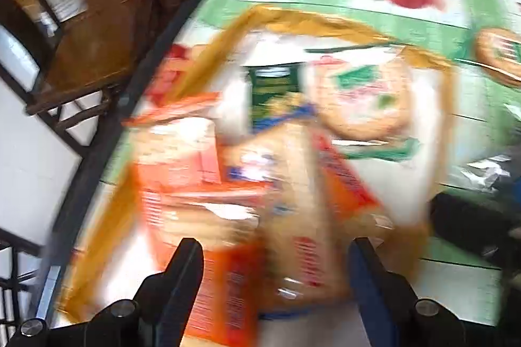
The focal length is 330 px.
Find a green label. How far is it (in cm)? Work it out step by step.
Pixel: (277, 95)
Opposite edges: (251, 96), (300, 92)
Size in pixels = sqrt((300 - 251)^2 + (96 - 92)^2) = 49 px
Physical size ≈ 3.8 cm
Depth = focal length * physical size / size in pixels = 330 * 3.8 / 49 = 25.6 cm
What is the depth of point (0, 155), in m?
1.258
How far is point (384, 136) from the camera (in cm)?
21.3
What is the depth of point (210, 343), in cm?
15.4
